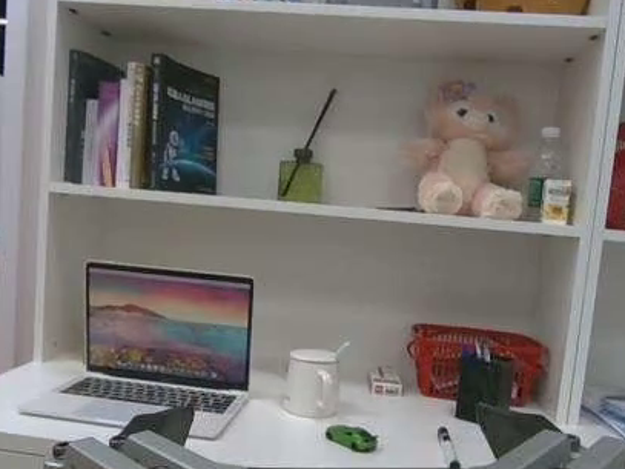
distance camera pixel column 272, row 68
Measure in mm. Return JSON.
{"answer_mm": 1304}
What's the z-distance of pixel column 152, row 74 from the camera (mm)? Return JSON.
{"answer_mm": 1147}
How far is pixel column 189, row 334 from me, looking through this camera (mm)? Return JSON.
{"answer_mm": 1019}
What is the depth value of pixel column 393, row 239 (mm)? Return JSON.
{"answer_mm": 1288}
